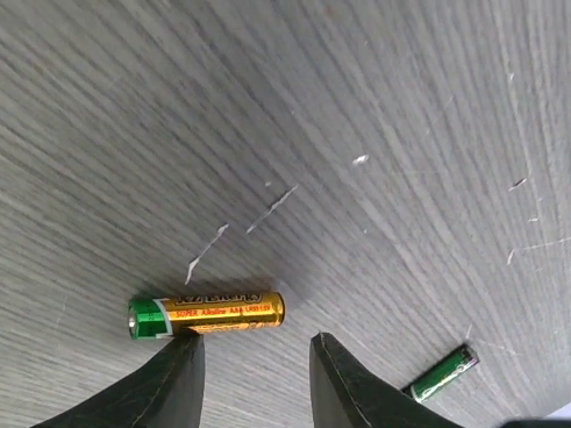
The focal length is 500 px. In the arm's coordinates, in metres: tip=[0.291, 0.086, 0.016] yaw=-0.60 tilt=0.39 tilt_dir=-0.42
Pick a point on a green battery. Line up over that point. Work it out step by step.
Green battery: at (462, 361)
Spot straight below the gripper: (246, 318)
Gap right in the picture ~ 0.102 m
Gap up in the picture ~ -0.071 m
Picture right, in the arm's axes = (cos(yaw), sin(yaw)) = (cos(-0.60), sin(-0.60)) = (0.825, -0.565)
Picture up, in the arm's axes = (-sin(yaw), cos(yaw)) = (0.565, 0.825)
Move = gap right * picture right + gap up * picture up = 0.102 * (0.825, -0.565) + (-0.071) * (0.565, 0.825) = (0.044, -0.116) m
New position = tip + move = (0.291, 0.086) + (0.044, -0.116) = (0.335, -0.030) m
Length of the move = sqrt(0.044**2 + (-0.116)**2) = 0.124 m
Already lined up (within 0.02 m)? 0.124 >= 0.02, so no
